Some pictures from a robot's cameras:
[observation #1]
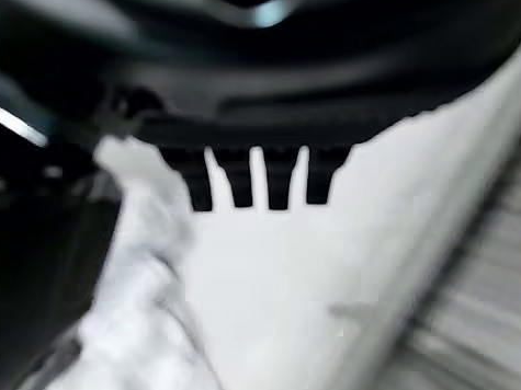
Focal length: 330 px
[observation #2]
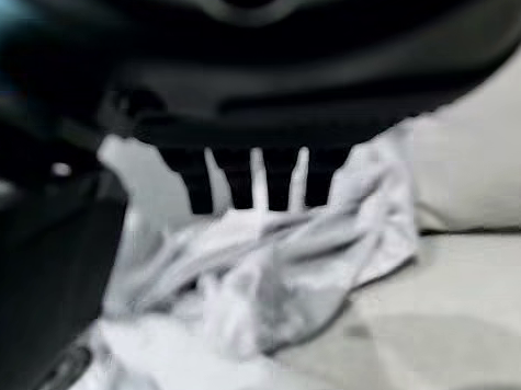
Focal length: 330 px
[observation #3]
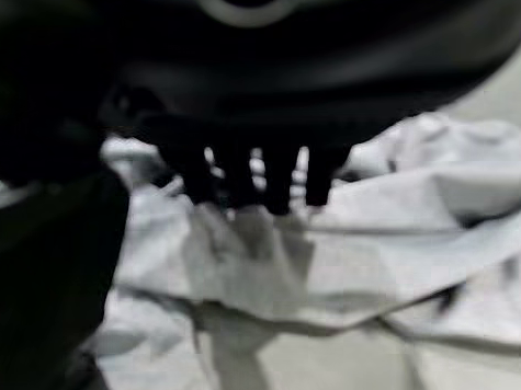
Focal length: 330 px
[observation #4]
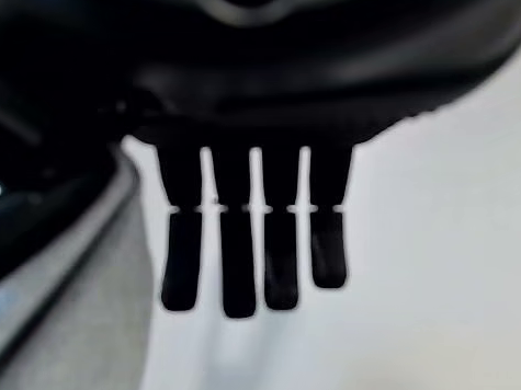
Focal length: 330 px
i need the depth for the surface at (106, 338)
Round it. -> 8 centimetres
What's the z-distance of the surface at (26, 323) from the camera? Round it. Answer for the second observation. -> 7 centimetres
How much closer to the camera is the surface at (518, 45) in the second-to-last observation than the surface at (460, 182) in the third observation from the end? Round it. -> 26 centimetres
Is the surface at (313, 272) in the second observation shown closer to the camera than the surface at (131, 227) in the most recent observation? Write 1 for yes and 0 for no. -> 0
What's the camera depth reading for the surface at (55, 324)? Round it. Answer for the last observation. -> 6 centimetres
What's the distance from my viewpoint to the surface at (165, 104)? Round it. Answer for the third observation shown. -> 6 centimetres
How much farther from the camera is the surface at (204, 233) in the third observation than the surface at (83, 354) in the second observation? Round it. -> 5 centimetres
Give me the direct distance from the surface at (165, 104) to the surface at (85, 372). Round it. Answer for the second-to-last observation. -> 9 centimetres
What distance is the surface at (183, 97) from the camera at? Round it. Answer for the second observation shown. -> 7 centimetres
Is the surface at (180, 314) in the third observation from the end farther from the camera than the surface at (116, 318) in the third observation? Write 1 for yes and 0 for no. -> 1
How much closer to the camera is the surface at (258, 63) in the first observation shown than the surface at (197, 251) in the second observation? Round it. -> 34 centimetres
